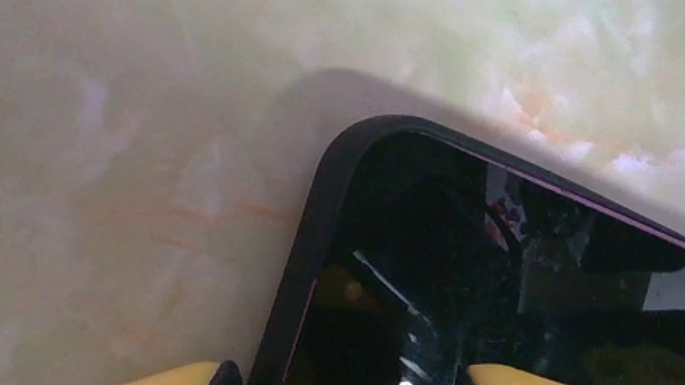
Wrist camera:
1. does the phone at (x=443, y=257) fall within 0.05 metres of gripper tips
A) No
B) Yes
B
